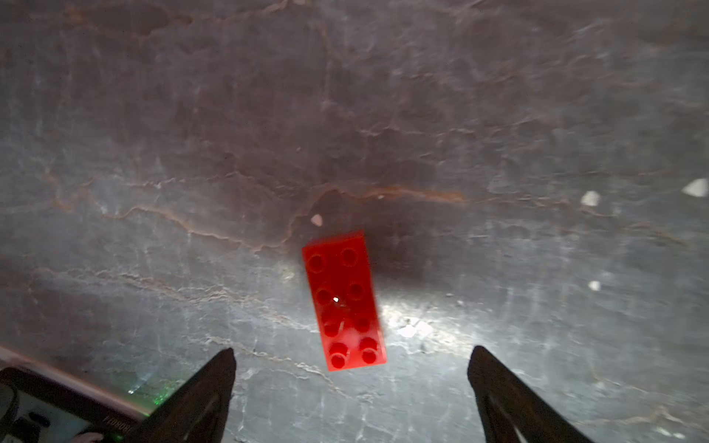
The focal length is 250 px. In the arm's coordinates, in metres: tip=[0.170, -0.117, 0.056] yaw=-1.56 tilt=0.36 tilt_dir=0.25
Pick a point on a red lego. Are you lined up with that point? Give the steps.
Red lego: pixel (336, 259)
Where the gripper would land: (354, 320)
Error right in the picture ≈ -0.009 m
Error up in the picture ≈ 0.029 m
Picture right, in the arm's axes = (cos(yaw), sin(yaw)) = (cos(-1.56), sin(-1.56)) = (0.011, -1.000)
Picture up, in the arm's axes = (-sin(yaw), cos(yaw)) = (1.000, 0.011)
Move = error right × picture right + error up × picture up = -0.009 × (0.011, -1.000) + 0.029 × (1.000, 0.011) = (0.029, 0.009) m
Goal = tip + move = (0.170, -0.117) + (0.029, 0.009) = (0.199, -0.108) m
Distance to move = √(0.029² + 0.009²) = 0.030 m
Lined up (within 0.02 m)? 0.030 ≥ 0.02, so no
